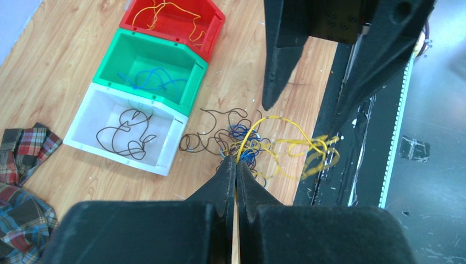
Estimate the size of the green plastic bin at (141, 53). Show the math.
Real size ≈ 18.3 cm
Opposite edges: (107, 51), (199, 85)
Size in pixels = √((199 - 107)² + (85 - 51)²) = 98 px
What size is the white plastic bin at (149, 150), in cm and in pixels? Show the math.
Real size ≈ 18.6 cm
Opposite edges: (77, 112), (178, 145)
Size in pixels = √((178 - 77)² + (145 - 112)²) = 106 px
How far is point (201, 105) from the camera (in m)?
0.504
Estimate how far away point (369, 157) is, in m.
0.471
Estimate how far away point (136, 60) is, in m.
0.527
